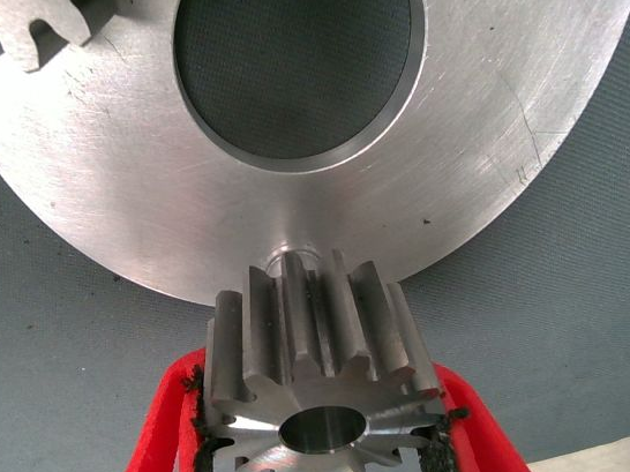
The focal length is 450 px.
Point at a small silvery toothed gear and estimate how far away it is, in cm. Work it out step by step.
Position in the image: (323, 386)
Edge pixels: (206, 382), (425, 350)
Apparent span = √((425 − 206)² + (382 − 350)²) = 221 px
Real span ≈ 3.7 cm
Distance = focal length × real span / apparent span = 450 × 3.7 / 221 = 7.5 cm
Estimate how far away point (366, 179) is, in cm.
10.6
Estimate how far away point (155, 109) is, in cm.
9.0
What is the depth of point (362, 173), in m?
0.10
